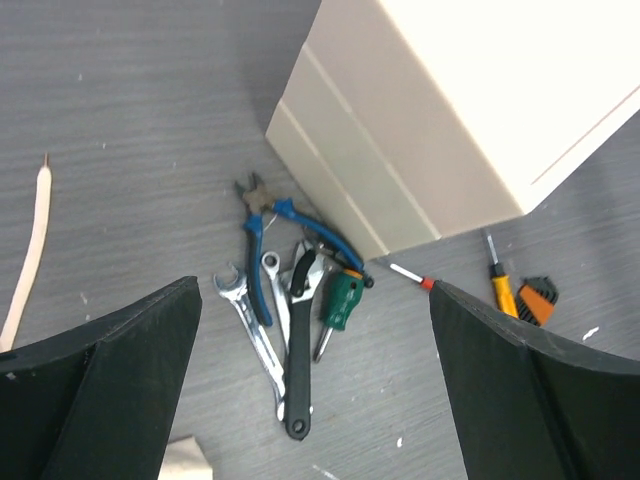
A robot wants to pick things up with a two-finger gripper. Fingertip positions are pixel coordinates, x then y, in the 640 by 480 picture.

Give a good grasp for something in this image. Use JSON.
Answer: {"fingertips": [[489, 258], [505, 313]]}

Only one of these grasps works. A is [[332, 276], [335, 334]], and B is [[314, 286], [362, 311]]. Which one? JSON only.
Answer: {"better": "B", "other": "finger_hits_object"}

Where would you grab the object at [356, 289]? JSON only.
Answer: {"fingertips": [[315, 290], [360, 310]]}

